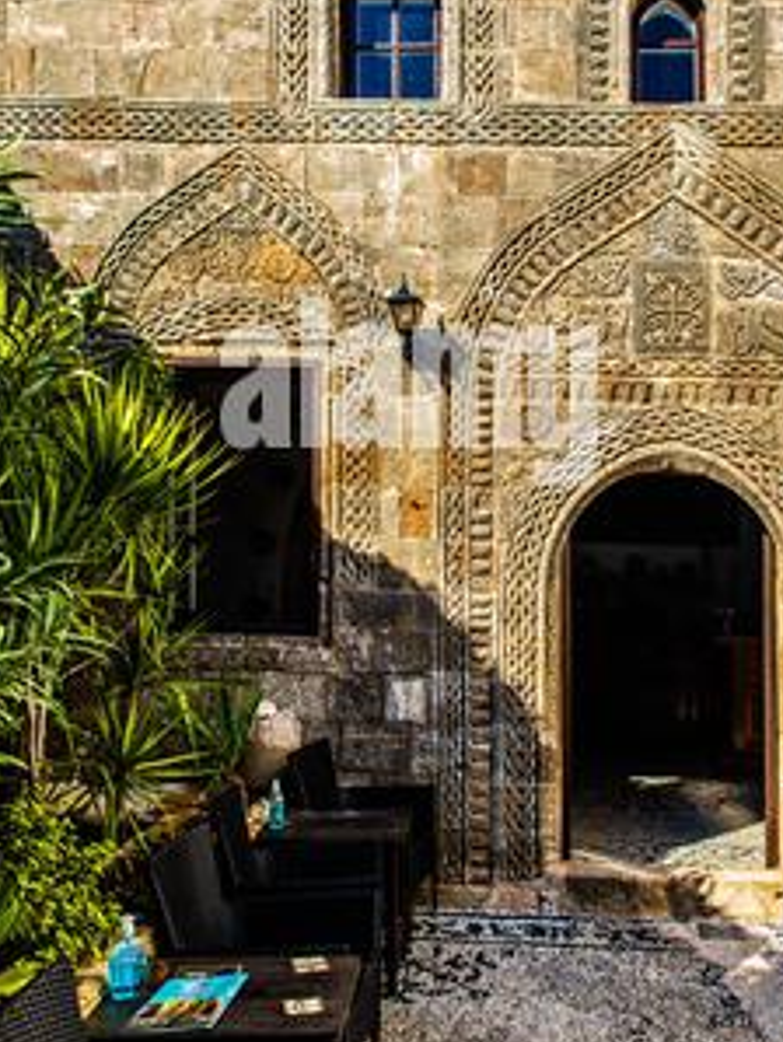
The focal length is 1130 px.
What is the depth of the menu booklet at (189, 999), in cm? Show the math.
Endpoints: (131, 1024), (247, 973)
Physical size: about 35.9 cm
Apparent size = sqrt((247 - 131)^2 + (1024 - 973)^2) = 127 px
Distance = focal length * physical size / apparent size = 1130 * 35.9 / 127 = 319.4 cm
